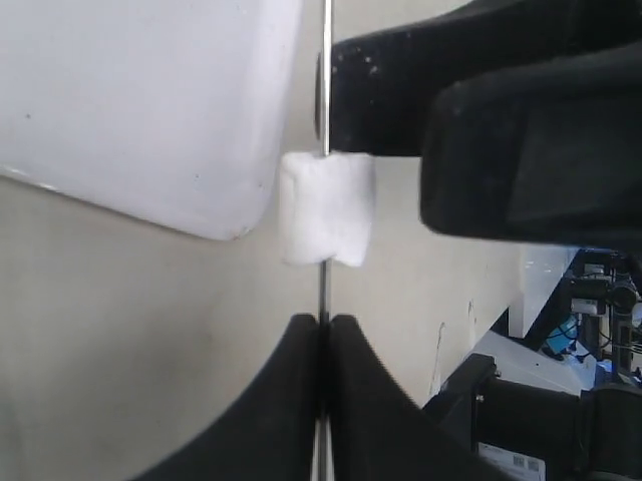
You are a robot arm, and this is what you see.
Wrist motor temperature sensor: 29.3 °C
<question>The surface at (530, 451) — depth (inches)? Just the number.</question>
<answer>18.0</answer>
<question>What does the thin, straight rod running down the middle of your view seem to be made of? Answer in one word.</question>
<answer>Metal</answer>
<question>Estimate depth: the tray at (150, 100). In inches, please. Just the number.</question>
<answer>7.0</answer>
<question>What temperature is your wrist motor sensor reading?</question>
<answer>My wrist motor sensor reads 29.3 °C.</answer>
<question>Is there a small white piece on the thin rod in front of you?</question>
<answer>Yes, there is.</answer>
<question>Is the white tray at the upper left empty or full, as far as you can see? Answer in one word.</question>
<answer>Empty</answer>
